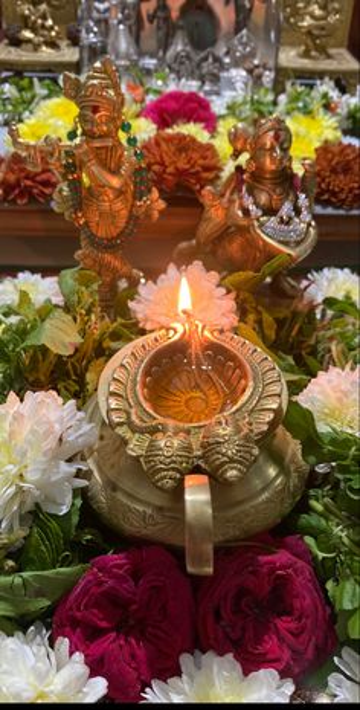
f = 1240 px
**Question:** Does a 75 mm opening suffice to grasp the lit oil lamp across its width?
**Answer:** No.

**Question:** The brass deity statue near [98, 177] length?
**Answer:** Approximately 159 mm.

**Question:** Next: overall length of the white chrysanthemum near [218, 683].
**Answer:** Approximately 70 mm.

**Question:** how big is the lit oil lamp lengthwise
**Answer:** Approximately 155 mm.

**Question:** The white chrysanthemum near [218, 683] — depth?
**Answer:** Approximately 616 mm.

